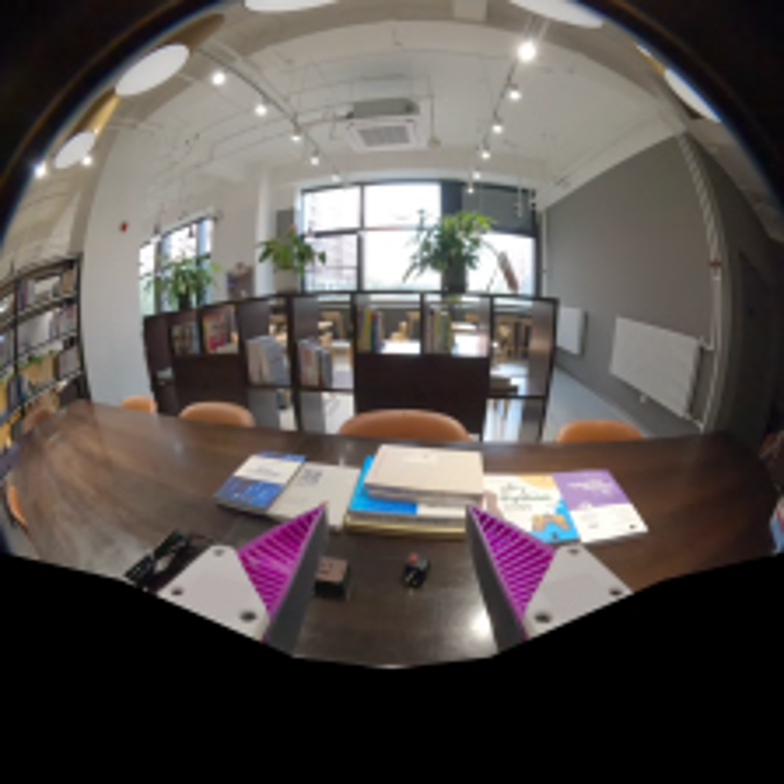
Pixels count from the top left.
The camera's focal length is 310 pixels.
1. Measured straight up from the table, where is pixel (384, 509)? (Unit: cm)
5.0
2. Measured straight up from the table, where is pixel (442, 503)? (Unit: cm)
5.6
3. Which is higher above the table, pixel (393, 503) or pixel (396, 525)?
pixel (393, 503)
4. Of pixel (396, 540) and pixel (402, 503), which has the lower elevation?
pixel (396, 540)
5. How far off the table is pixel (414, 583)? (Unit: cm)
0.0
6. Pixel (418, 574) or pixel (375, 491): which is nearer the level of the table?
pixel (418, 574)
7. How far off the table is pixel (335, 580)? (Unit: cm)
3.5
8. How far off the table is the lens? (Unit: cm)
45.0
